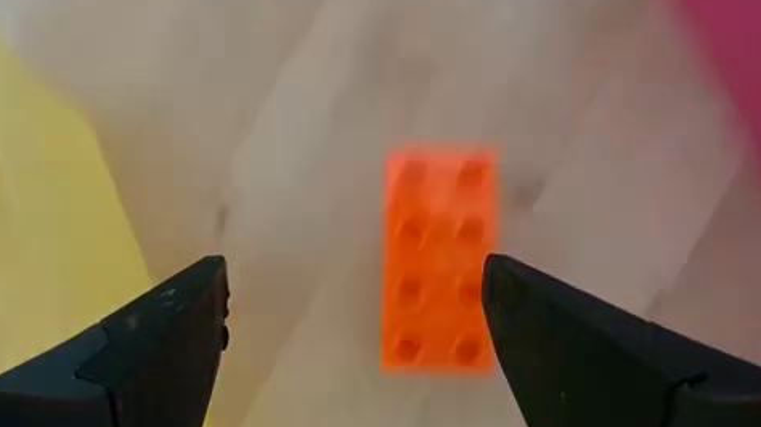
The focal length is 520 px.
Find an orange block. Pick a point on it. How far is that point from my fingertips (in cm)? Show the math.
Where the fingertips would meet: at (354, 288), depth: about 11.0 cm
Orange block: at (442, 215), depth: about 14.5 cm
Forward = object depth - fingertip depth = 14.5 - 11.0 = 3.5 cm
Right of the fingertips: about 2.8 cm
Down from the fingertips: about -1.4 cm
Straight-line distance = sqrt(forward^2 + right^2 + down^2) = sqrt(3.5^2 + 2.8^2 + (-1.4)^2) = 4.7 cm
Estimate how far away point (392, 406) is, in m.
0.161
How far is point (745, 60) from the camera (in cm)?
15.6
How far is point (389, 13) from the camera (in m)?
0.174
